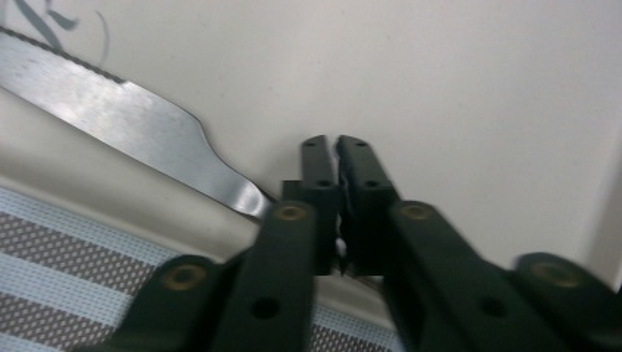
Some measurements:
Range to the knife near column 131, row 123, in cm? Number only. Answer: 10.2
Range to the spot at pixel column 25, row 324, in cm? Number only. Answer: 9.9
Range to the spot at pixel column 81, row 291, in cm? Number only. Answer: 10.2
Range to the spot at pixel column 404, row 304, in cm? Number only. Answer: 6.8
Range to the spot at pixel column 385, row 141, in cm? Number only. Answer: 11.8
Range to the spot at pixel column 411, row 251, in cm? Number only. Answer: 6.3
